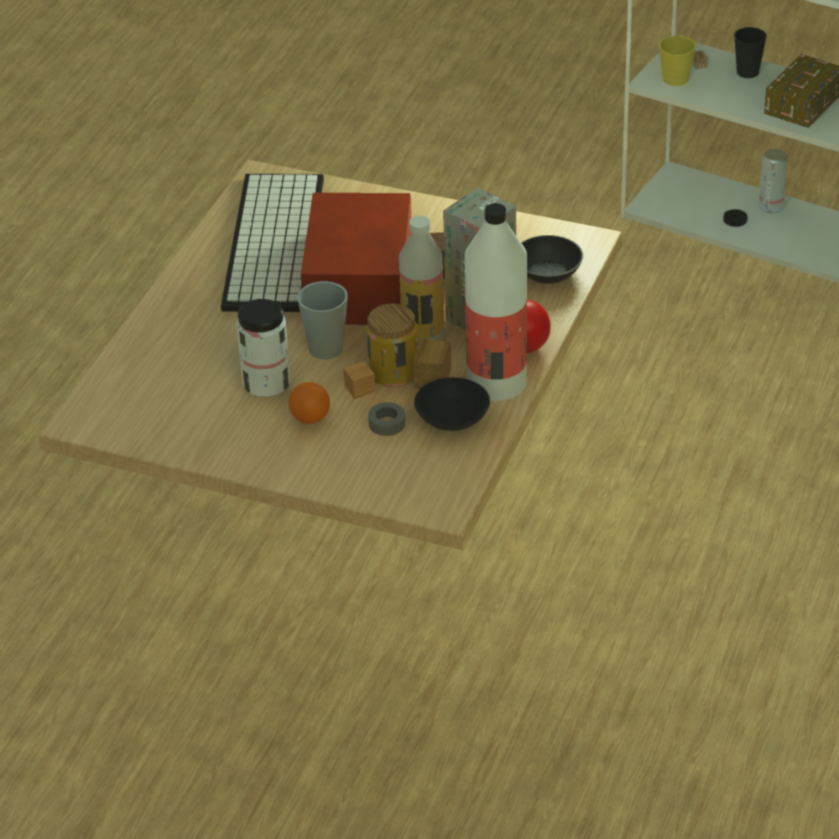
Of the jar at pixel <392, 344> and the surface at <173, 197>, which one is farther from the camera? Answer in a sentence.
The more distant is the surface at <173, 197>.
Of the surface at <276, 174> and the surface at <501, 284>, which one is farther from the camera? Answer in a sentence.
The more distant is the surface at <276, 174>.
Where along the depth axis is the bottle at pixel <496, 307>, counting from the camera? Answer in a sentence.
I'd say 336 centimeters.
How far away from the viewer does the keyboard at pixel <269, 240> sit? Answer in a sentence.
I'd estimate 376 centimeters.
